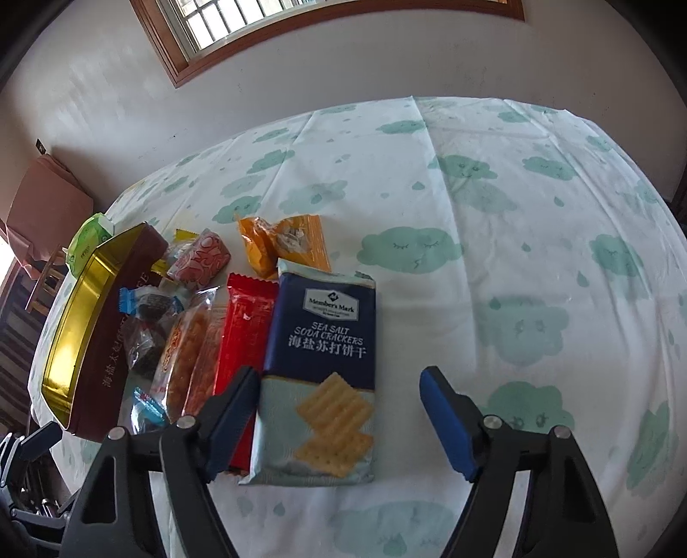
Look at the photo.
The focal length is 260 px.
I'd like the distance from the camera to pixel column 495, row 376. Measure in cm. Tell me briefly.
Depth: 11.8 centimetres.
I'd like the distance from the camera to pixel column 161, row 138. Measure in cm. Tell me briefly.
Depth: 106.2 centimetres.
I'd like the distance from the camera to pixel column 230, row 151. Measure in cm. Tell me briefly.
Depth: 39.5 centimetres.
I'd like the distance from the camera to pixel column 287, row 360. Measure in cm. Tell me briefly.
Depth: 11.8 centimetres.
